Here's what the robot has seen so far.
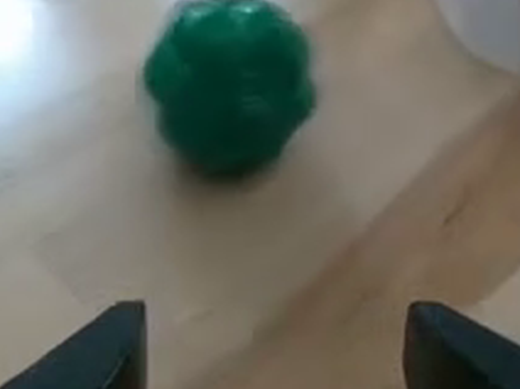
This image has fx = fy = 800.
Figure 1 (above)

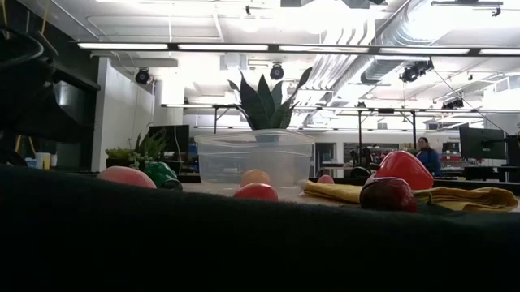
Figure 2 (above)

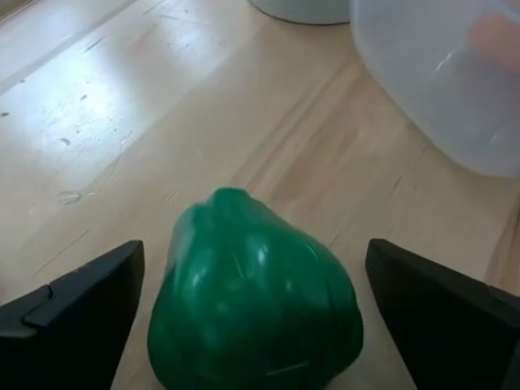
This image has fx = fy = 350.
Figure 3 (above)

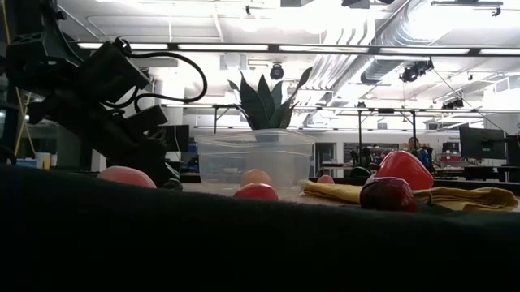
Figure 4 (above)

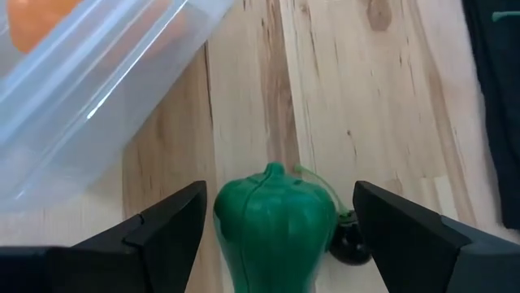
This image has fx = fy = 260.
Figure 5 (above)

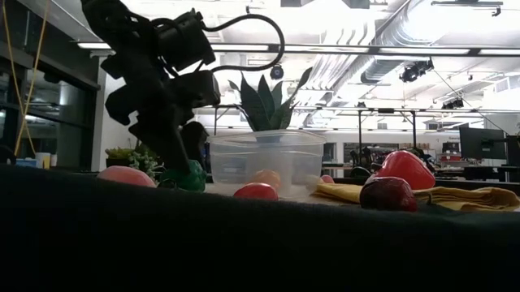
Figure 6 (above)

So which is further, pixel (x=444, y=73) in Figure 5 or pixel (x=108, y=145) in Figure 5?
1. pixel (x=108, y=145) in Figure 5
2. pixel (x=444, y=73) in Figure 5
2
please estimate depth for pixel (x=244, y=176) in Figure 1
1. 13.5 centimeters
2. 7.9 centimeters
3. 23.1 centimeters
3
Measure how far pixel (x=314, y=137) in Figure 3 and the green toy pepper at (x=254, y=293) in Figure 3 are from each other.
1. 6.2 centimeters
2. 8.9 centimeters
2
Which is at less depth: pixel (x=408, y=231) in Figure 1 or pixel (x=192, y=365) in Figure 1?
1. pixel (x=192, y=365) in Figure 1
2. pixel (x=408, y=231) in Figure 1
1
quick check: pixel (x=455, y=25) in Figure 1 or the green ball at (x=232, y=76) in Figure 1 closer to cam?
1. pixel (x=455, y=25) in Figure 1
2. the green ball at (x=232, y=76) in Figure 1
2
